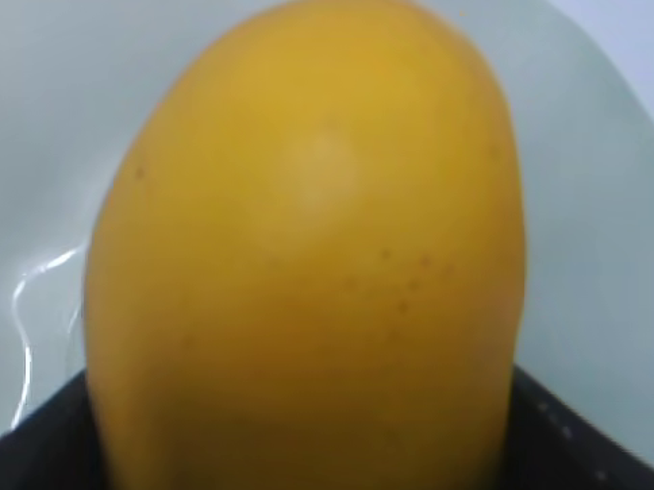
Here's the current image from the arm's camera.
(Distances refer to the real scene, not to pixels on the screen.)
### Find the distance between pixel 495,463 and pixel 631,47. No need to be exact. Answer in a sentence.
The vector from pixel 495,463 to pixel 631,47 has a length of 6 inches.

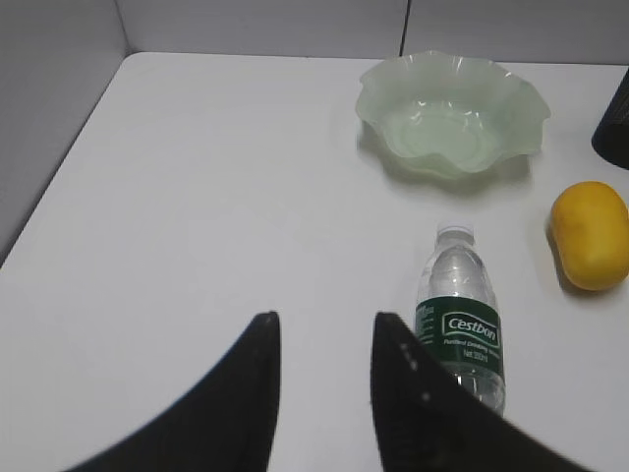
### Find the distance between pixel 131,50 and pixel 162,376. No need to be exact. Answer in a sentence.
The vector from pixel 131,50 to pixel 162,376 has a length of 20 inches.

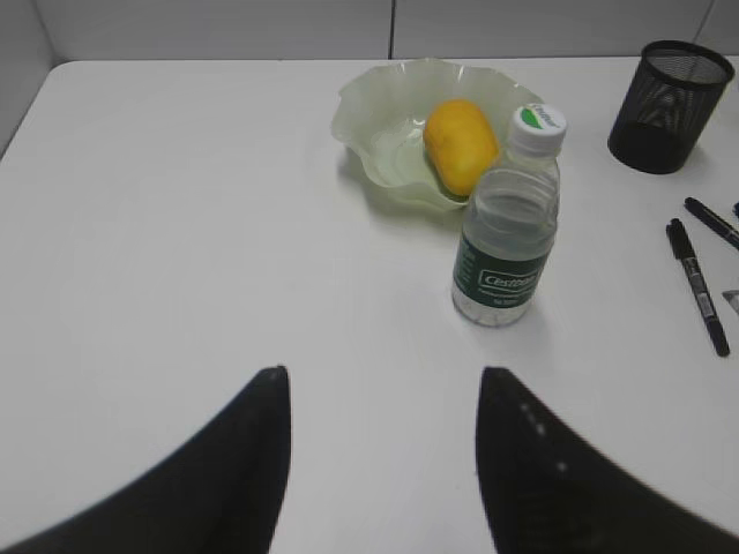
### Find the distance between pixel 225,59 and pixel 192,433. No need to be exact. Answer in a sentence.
The vector from pixel 225,59 to pixel 192,433 has a length of 19 inches.

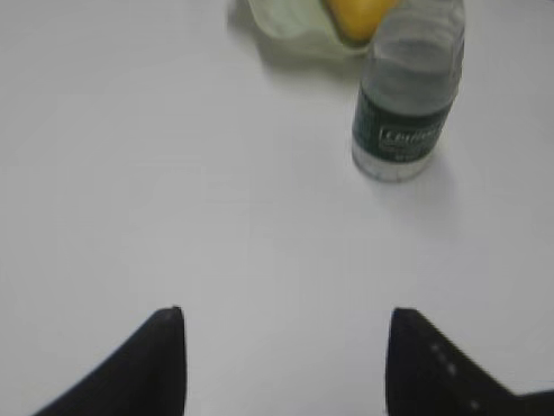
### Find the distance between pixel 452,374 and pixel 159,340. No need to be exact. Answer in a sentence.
The vector from pixel 452,374 to pixel 159,340 has a length of 2 inches.

